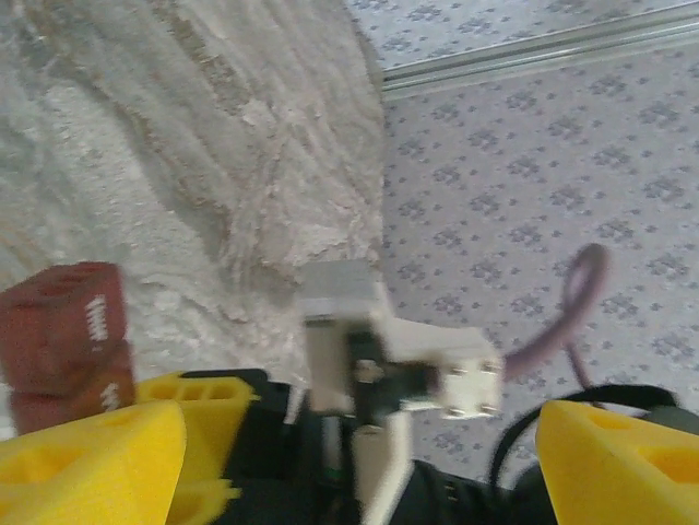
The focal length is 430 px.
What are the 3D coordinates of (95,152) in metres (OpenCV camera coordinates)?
(-0.161, -0.068, 0.263)

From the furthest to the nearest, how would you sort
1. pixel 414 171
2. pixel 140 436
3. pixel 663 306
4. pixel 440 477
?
pixel 414 171 → pixel 663 306 → pixel 440 477 → pixel 140 436

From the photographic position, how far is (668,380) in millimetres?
610

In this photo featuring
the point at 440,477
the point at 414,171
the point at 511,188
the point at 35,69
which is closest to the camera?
the point at 440,477

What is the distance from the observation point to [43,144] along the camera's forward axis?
23.5cm

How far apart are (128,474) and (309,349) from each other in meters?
0.061

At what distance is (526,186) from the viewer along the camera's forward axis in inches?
28.09

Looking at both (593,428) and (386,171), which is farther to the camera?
(386,171)

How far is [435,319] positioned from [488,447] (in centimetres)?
22.2

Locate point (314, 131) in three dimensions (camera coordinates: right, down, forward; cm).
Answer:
(-5.0, -16.0, 52.2)

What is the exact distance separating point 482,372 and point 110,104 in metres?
0.282

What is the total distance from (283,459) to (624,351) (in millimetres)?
636

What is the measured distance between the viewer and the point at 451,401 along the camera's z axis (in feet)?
0.374

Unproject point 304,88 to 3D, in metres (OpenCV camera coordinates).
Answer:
(-0.059, -0.205, 0.502)

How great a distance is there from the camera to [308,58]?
0.512 meters

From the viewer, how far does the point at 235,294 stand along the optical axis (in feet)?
1.248

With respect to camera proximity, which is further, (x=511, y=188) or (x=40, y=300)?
(x=511, y=188)

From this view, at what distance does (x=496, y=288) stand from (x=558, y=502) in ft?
2.175

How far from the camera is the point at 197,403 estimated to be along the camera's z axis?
16.8 cm

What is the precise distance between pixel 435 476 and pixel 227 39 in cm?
38.0

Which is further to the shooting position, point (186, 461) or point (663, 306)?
point (663, 306)

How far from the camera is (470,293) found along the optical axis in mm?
729

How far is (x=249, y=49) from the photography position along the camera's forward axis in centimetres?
40.8
